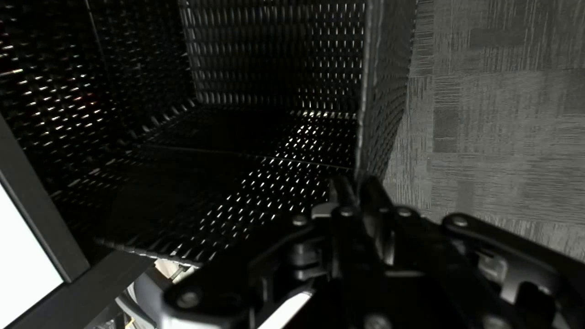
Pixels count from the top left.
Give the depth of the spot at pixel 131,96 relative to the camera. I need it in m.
0.354

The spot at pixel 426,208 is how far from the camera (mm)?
1518

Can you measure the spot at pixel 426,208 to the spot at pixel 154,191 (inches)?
56.6

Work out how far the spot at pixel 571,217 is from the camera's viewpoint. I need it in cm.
127.2

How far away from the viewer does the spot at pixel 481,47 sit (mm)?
1139

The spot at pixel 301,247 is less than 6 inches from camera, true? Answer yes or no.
Yes.

